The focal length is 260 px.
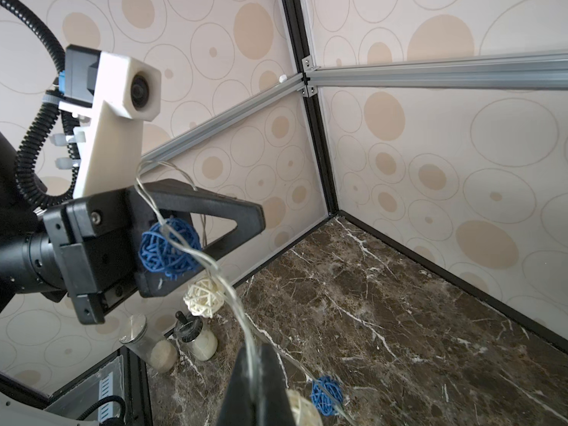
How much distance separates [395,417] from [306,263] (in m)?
0.38

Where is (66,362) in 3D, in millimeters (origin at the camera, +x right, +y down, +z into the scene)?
(-593, 379, 629)

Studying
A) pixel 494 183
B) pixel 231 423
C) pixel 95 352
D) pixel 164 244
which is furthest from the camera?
pixel 95 352

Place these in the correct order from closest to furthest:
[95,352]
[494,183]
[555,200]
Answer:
[555,200], [494,183], [95,352]

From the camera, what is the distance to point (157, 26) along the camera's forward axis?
48.8 cm

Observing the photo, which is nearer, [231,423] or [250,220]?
[231,423]

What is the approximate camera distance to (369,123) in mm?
636

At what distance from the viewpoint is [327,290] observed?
2.223 ft

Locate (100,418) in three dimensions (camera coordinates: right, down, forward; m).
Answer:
(-0.434, 0.452, 0.556)

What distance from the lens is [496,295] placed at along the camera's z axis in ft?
1.94

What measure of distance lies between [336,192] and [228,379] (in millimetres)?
611

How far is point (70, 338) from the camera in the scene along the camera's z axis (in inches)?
24.04

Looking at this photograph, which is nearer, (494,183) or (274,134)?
(494,183)

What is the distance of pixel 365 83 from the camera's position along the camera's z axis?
21.12 inches

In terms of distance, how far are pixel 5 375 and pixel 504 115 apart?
45.03 inches

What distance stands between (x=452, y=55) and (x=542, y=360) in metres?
0.49

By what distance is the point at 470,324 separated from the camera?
54.5 cm

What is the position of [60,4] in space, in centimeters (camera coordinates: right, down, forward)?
(-38.7, -33.6, 39.8)

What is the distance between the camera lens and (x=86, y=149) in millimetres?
137

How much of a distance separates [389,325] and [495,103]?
1.375 feet

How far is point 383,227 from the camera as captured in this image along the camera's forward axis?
78.8 centimetres

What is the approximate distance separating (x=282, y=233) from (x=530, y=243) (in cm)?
58.0

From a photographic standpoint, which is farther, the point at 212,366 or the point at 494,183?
the point at 212,366
